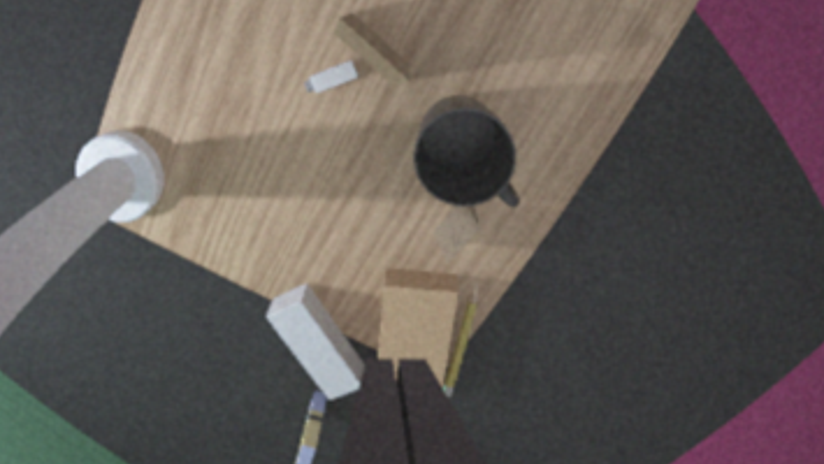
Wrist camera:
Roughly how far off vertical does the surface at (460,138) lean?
90°.
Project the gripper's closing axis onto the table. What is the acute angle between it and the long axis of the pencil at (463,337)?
84°.
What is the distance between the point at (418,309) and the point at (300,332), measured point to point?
0.12 m.
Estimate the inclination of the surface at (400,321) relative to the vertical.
90°.
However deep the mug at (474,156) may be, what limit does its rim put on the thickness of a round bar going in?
0.07 m.
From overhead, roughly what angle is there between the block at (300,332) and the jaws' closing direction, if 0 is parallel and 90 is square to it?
59°.
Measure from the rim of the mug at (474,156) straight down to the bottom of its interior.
0.07 m.
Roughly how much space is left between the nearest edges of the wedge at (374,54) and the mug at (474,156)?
0.03 m.
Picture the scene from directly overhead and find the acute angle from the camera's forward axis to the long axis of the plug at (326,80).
69°.
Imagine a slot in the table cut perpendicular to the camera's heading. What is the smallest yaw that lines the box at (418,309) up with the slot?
85°.
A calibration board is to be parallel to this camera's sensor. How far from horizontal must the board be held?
25°.
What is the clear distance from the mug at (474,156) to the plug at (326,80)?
0.06 m.
